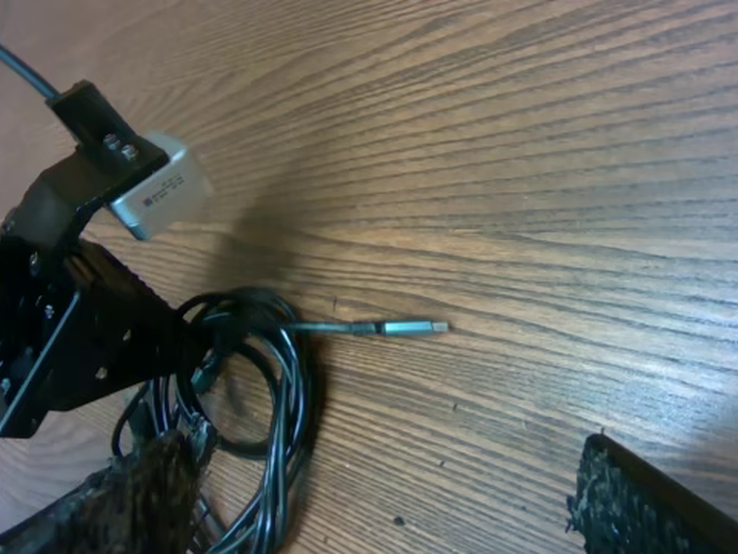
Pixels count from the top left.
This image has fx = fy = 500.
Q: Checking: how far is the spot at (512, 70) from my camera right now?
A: about 23.1 centimeters
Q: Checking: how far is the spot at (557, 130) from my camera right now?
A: about 21.1 centimeters
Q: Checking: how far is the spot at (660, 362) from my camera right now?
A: about 16.9 centimeters
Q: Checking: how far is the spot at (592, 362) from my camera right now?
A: about 18.3 centimeters
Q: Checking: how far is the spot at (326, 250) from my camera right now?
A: about 27.8 centimeters
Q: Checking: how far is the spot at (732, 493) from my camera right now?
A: about 15.0 centimeters
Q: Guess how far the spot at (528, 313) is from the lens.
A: about 20.2 centimeters
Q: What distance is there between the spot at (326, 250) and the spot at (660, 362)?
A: about 17.2 centimeters
